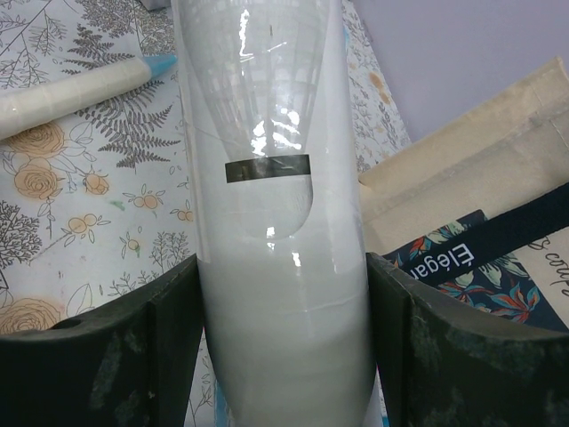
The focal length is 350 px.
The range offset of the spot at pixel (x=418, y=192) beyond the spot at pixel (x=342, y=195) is 23.3 cm.
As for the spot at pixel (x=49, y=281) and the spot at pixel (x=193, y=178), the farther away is the spot at pixel (x=49, y=281).
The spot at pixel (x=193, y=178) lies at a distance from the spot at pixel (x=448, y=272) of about 31.8 cm.
